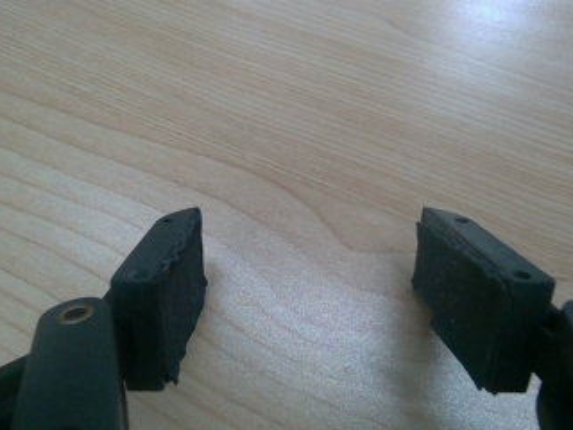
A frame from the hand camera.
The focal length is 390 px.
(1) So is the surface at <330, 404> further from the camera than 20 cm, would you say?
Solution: No.
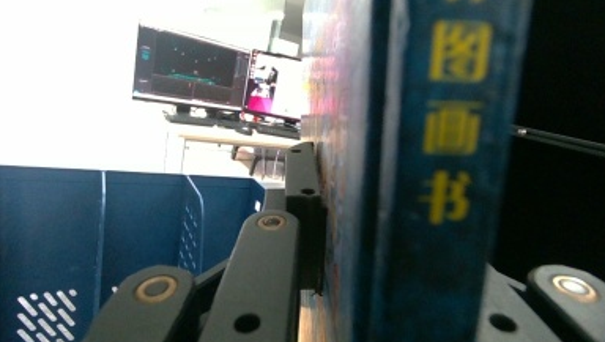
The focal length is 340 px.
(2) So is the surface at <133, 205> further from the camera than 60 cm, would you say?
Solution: No.
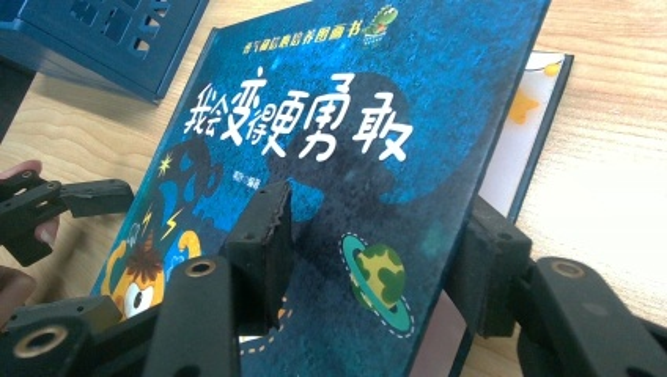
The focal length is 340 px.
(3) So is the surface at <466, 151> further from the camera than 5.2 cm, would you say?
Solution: Yes.
